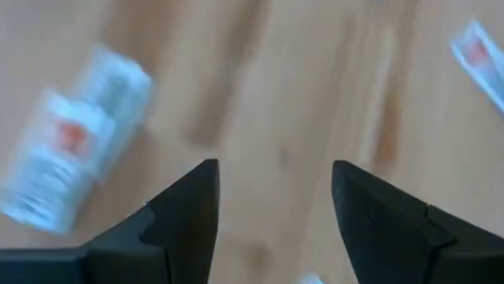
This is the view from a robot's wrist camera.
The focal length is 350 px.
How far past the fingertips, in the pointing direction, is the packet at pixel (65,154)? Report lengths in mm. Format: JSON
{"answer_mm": 64}
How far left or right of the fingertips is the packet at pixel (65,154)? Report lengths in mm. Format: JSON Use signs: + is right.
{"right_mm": -105}
